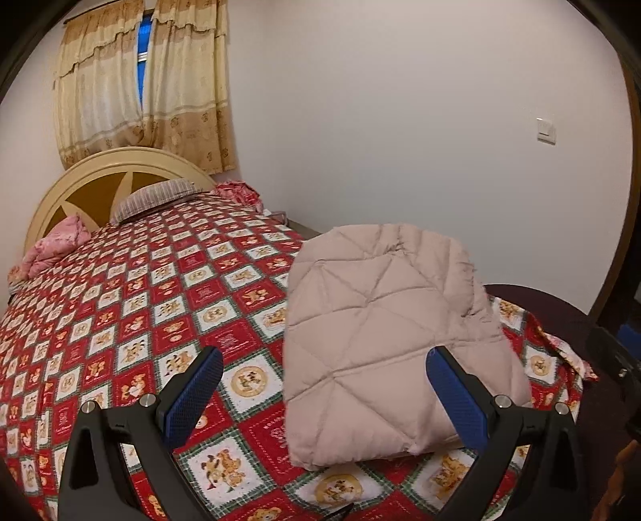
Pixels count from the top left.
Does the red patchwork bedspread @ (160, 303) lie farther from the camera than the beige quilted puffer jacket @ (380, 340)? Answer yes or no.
yes
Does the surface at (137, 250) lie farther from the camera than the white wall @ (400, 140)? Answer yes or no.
no
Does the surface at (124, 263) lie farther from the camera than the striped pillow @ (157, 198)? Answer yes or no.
no
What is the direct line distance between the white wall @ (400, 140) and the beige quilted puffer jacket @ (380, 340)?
121.1cm
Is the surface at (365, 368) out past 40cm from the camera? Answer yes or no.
no
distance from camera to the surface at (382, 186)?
135.3cm
